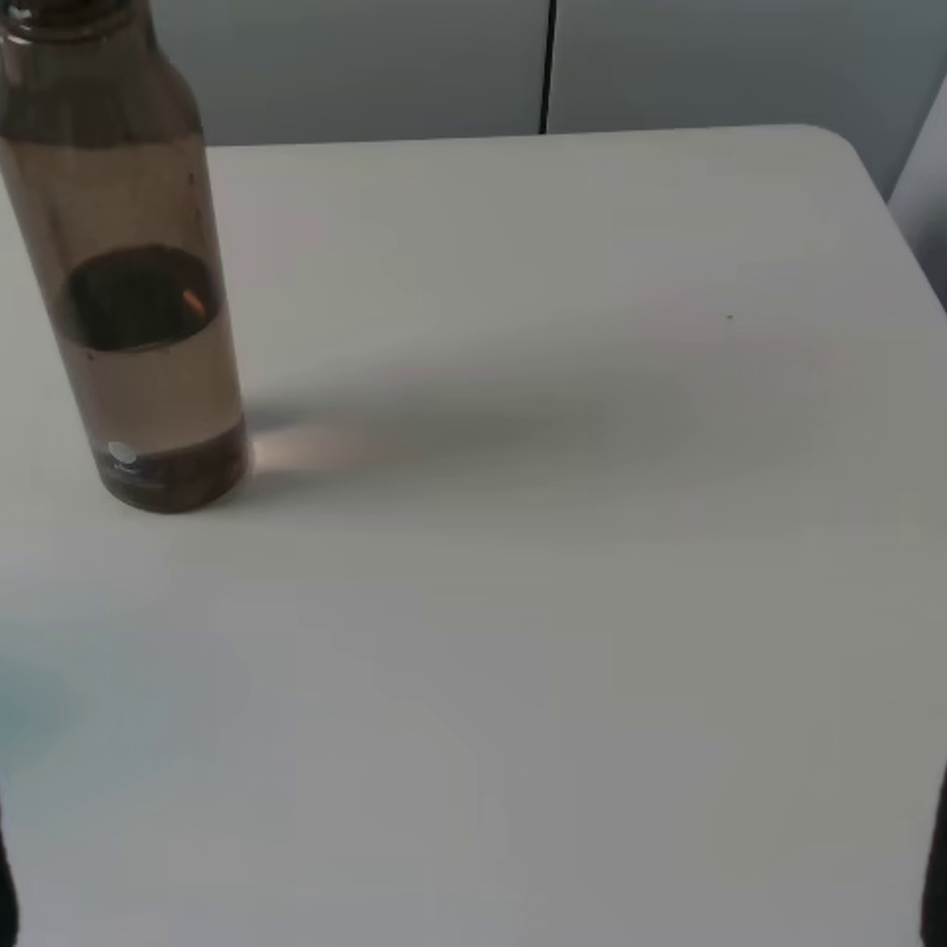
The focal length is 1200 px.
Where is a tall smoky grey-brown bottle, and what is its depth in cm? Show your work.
Location: (95, 117)
Opposite edges: (33, 264), (215, 238)
Apparent size = sqrt((215 - 33)**2 + (264 - 238)**2) = 184 px
Actual size ~ 5.9 cm
Depth = focal length * actual size / apparent size = 1200 * 5.9 / 184 = 38.5 cm
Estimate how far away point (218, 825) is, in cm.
39.0
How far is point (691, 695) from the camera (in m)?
0.43
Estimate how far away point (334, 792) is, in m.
0.40
